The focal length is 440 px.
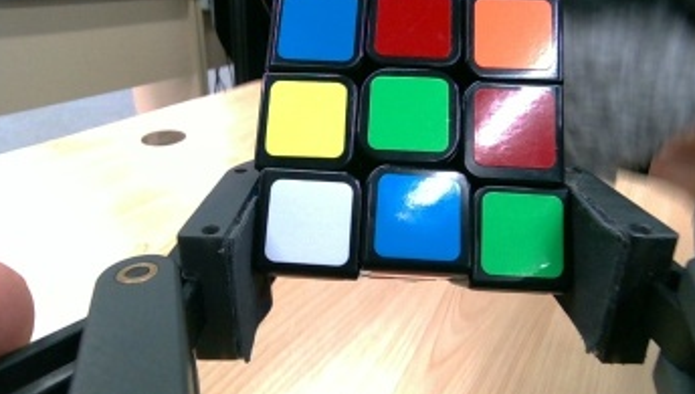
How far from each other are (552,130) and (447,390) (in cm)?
18.9

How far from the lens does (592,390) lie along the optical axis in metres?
0.239

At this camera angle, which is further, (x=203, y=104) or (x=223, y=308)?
(x=203, y=104)

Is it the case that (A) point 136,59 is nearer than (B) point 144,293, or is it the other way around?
(B) point 144,293

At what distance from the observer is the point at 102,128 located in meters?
0.523

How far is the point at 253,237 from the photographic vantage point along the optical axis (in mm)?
87

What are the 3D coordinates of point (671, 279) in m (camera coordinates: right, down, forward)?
(0.054, 0.014, 0.072)

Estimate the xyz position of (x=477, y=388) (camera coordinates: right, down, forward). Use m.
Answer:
(0.070, 0.103, 0.238)

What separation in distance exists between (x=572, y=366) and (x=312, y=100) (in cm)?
24.2

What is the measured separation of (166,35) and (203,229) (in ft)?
6.284

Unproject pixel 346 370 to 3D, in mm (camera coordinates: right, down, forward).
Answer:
(0, 95, 245)

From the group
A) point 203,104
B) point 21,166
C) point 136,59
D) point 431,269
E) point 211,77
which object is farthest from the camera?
point 211,77

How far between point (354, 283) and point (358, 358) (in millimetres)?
63

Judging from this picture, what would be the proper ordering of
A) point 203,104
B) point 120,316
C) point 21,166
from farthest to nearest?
point 203,104 → point 21,166 → point 120,316

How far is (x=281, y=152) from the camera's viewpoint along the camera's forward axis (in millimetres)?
92

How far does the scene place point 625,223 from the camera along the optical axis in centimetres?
7.2

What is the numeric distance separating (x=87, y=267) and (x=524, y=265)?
0.311m

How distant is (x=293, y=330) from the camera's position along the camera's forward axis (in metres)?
0.268

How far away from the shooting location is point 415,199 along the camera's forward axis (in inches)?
3.43

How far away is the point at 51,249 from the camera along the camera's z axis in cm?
32.3

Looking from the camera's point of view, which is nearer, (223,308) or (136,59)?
(223,308)

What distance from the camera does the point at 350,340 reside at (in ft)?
0.863

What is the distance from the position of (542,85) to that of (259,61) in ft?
5.225
